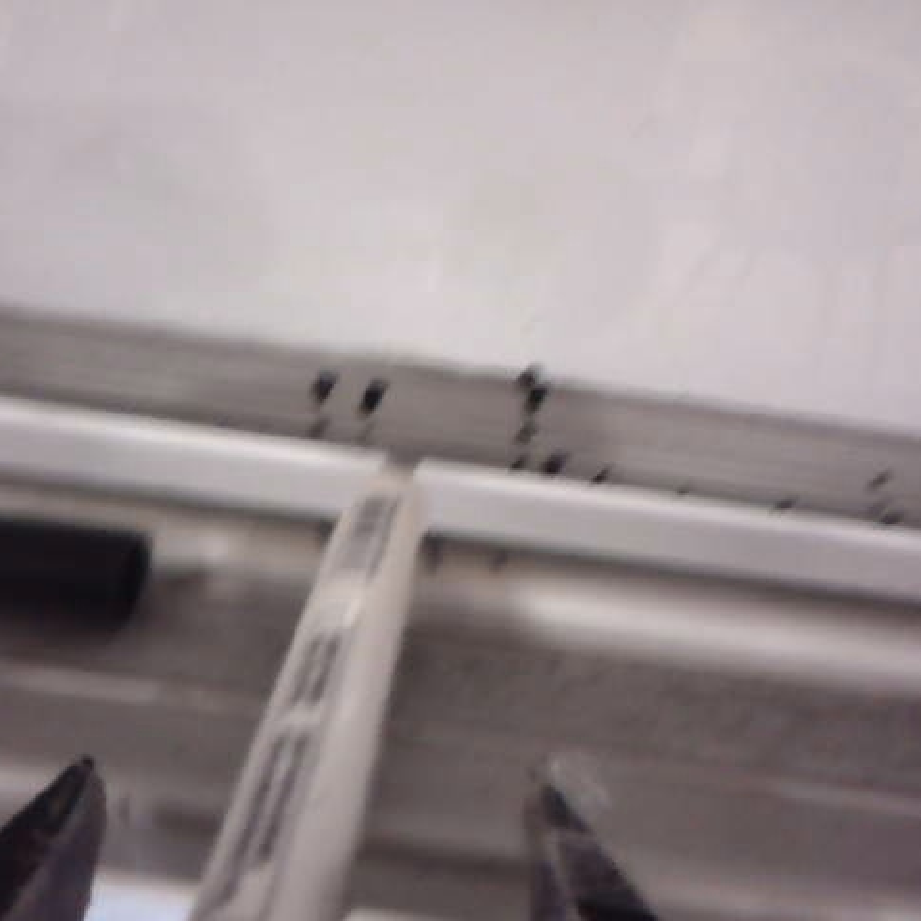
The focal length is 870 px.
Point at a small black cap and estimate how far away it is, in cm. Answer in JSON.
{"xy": [39, 561], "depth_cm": 14.4}
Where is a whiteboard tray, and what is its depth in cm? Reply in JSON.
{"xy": [766, 636], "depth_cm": 15.7}
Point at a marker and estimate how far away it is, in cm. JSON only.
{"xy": [327, 712], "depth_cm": 10.7}
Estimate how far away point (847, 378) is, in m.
0.149
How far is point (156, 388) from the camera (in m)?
0.158
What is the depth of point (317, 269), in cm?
14.7
